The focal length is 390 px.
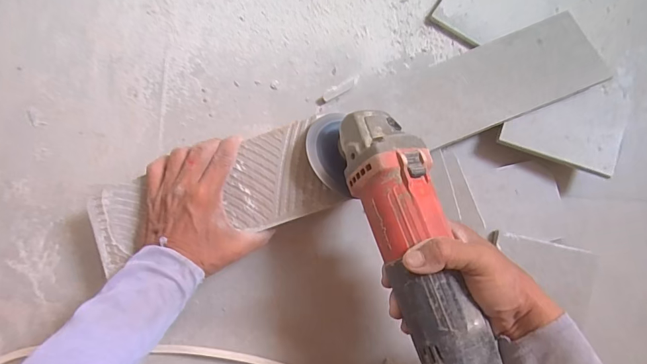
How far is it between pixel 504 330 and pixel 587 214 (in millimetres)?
240

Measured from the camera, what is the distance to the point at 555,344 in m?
0.276

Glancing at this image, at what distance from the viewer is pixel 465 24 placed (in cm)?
46.7

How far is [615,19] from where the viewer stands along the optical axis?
465mm

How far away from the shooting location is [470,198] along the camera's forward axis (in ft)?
1.437

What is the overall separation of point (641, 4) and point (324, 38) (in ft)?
1.259

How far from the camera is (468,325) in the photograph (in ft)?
0.932

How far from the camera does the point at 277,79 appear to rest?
475mm

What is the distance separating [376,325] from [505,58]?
342 mm

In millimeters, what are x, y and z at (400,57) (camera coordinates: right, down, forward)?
(94, -152, 473)

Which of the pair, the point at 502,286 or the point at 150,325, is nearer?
the point at 502,286

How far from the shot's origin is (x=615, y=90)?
1.512 ft

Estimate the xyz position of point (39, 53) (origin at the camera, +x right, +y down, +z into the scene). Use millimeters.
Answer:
(-355, -160, 483)

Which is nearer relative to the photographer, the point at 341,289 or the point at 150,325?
the point at 150,325

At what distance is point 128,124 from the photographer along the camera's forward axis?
471 mm

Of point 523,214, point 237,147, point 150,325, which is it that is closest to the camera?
point 150,325

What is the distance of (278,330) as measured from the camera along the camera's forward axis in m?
0.441

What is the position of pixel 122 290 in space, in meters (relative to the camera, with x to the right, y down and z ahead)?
(-0.165, 0.089, 0.316)

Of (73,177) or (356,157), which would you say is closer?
(356,157)

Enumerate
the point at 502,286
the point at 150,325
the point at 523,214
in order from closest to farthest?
1. the point at 502,286
2. the point at 150,325
3. the point at 523,214

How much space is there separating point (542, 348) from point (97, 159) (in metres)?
0.493

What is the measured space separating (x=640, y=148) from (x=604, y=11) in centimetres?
17.0

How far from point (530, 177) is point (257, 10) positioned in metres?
0.387
